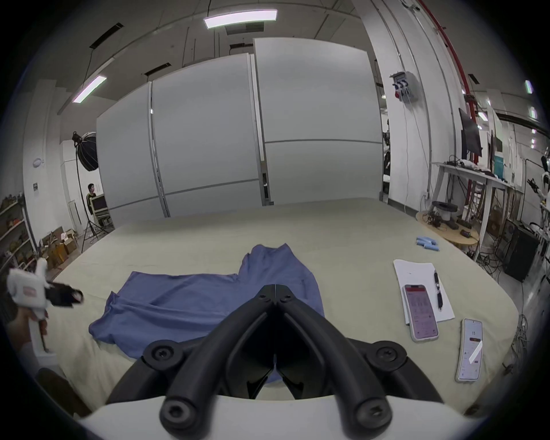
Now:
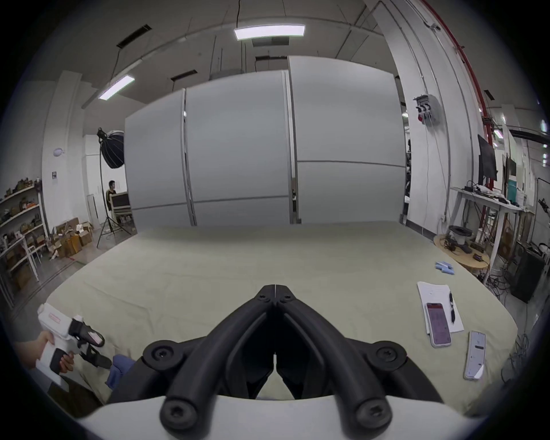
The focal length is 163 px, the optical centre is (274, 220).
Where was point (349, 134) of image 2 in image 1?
[319, 112]
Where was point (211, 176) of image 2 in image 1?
[180, 166]
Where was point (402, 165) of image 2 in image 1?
[379, 141]
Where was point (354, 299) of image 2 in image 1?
[313, 281]
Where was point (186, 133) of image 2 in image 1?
[153, 125]
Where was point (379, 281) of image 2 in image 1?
[347, 260]
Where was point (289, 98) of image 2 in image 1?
[255, 80]
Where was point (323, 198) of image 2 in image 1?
[295, 179]
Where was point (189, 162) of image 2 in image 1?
[158, 154]
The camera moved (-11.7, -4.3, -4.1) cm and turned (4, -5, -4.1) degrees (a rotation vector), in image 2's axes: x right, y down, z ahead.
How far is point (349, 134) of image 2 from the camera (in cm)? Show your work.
Match in image 1: (319, 112)
Lens distortion: too large to triangulate
Estimated depth ~ 123.9 cm
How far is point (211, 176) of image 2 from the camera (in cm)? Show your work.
Match in image 1: (180, 166)
Lens distortion: too large to triangulate
Estimated depth ~ 141.5 cm
